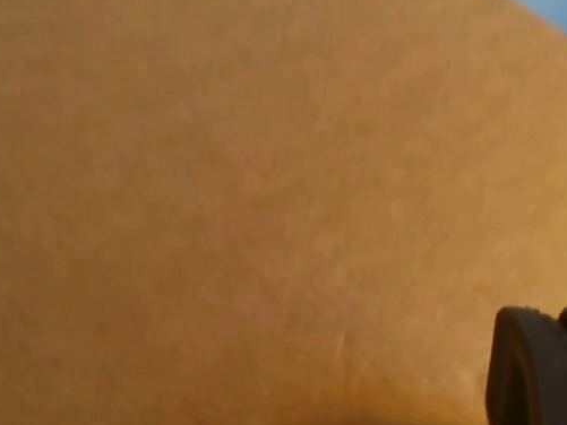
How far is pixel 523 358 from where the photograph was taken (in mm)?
91

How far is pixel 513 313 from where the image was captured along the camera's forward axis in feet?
0.359

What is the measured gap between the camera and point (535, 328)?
0.100 m

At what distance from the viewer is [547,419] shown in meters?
0.069

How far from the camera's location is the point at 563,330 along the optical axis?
0.331 feet
